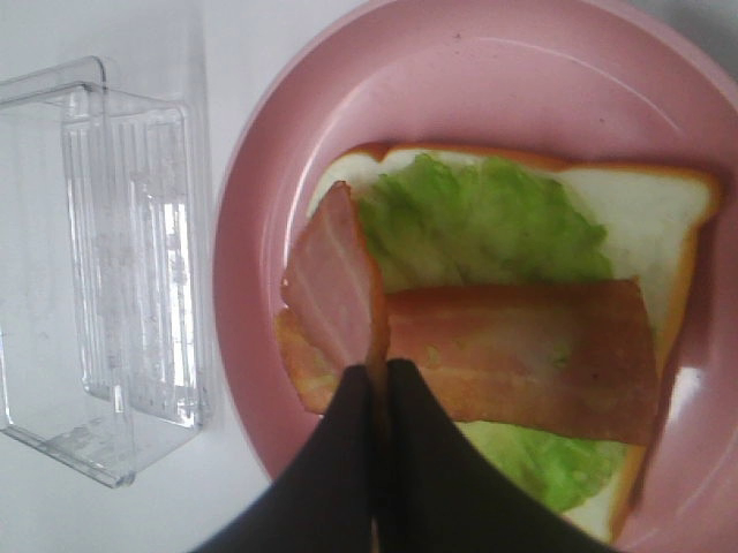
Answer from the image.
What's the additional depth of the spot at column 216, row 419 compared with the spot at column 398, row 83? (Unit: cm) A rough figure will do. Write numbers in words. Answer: Nine centimetres
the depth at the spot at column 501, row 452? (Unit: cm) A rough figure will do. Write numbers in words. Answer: Seventeen centimetres
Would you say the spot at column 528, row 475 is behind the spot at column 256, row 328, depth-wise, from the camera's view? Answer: No
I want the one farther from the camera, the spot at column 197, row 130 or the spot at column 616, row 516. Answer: The spot at column 197, row 130
